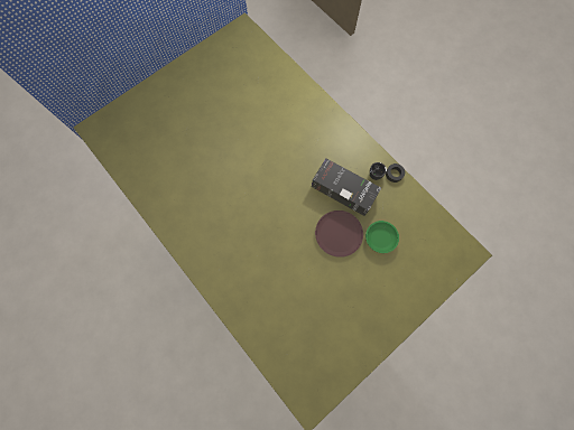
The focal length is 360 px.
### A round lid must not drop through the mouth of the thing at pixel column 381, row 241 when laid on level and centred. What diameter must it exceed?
0.08 meters

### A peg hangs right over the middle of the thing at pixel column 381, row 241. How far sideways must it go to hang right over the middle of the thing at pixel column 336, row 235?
0.12 meters

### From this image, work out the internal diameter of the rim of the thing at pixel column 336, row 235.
0.13 meters

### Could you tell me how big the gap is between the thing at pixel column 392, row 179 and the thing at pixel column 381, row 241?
0.13 meters

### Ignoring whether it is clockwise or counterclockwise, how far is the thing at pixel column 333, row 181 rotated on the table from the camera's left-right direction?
31°

